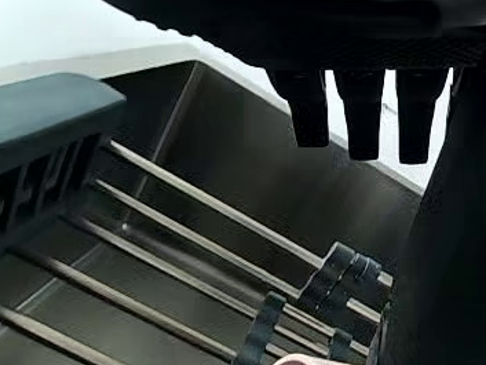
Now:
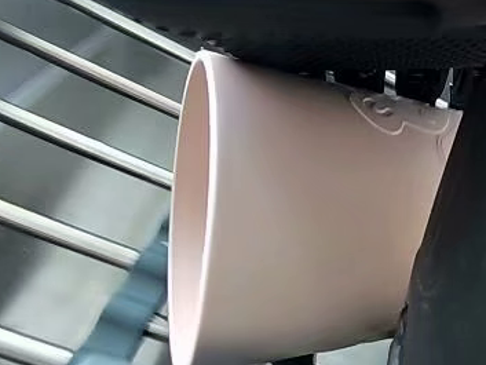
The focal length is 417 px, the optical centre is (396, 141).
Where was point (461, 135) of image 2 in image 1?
on the gripper
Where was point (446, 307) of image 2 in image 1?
on the gripper
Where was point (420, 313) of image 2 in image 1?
on the gripper
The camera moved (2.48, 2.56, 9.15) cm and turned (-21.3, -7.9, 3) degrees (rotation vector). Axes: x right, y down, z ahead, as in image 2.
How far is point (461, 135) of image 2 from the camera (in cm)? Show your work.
In image 1: it moves with the camera, so can't triangulate
Depth by eye ≈ 7.8 cm
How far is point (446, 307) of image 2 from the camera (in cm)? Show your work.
In image 1: it moves with the camera, so can't triangulate
Depth by eye ≈ 8.6 cm
